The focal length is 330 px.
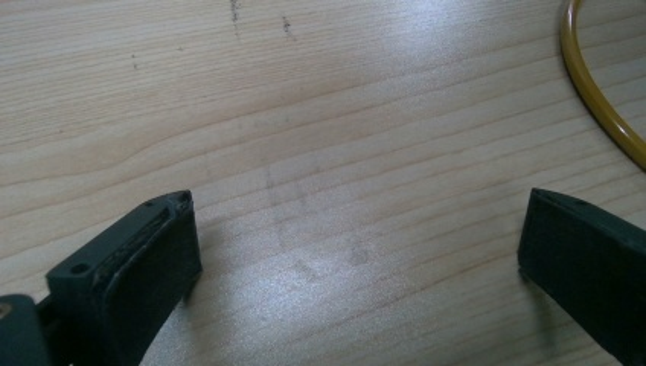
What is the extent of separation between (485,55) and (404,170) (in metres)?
0.071

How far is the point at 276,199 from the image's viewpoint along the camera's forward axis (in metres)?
0.118

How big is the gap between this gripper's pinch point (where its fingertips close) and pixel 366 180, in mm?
13

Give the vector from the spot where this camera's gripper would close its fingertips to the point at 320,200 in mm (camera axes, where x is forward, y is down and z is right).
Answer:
(5, -1, -10)

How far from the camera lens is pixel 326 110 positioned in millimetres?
135

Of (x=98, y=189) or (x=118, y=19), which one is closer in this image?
(x=98, y=189)

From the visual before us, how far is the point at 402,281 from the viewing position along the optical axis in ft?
0.349

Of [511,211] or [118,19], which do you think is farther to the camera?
[118,19]

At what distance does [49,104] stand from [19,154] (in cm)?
2.4

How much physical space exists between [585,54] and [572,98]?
0.025 meters

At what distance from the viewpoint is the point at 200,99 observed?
0.446 ft

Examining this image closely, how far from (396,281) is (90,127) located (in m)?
0.130

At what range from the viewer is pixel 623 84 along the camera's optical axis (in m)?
0.136

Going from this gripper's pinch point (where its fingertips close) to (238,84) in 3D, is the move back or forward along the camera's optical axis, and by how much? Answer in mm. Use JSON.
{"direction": "forward", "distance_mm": 26}

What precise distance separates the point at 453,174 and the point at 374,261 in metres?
0.045

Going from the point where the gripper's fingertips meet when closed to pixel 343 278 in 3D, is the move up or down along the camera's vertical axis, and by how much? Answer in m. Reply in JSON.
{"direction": "down", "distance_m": 0.023}

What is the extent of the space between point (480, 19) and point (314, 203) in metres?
0.121

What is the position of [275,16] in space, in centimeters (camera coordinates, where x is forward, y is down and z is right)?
(15.4, -7.8, -2.3)

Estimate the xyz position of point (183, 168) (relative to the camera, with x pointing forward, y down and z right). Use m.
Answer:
(0.123, -0.006, -0.052)

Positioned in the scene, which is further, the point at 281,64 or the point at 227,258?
the point at 281,64

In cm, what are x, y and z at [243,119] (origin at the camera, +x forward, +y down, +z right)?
(13.2, -2.5, -3.2)

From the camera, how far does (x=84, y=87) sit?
0.138 m

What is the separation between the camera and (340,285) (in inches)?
4.16

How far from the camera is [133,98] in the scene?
136mm

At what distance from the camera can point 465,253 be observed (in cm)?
11.0
